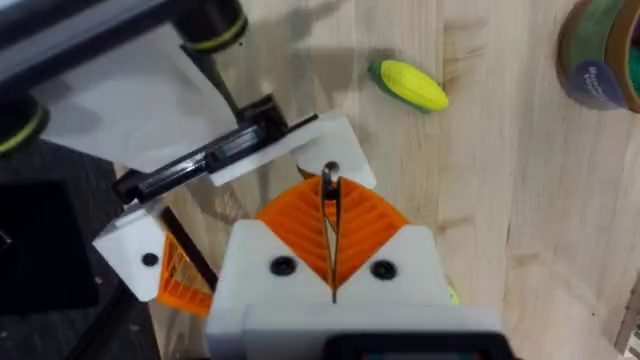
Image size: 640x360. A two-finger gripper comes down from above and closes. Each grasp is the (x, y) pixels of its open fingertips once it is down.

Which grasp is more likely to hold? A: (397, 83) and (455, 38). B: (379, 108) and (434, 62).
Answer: B

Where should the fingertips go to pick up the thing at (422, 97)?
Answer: [[392, 108], [418, 59]]

